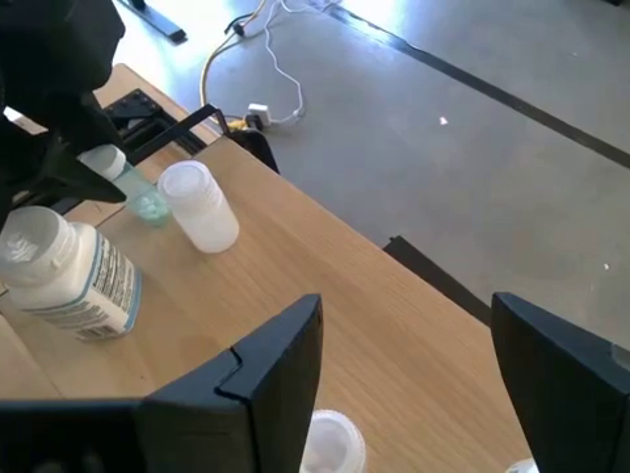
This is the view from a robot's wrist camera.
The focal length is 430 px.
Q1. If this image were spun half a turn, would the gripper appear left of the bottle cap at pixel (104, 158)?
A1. yes

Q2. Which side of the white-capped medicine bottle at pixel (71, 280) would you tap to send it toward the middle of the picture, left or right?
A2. left

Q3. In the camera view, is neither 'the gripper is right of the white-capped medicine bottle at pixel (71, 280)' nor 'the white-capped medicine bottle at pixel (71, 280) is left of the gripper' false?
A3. yes

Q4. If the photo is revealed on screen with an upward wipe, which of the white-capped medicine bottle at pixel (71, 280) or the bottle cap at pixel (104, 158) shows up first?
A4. the white-capped medicine bottle

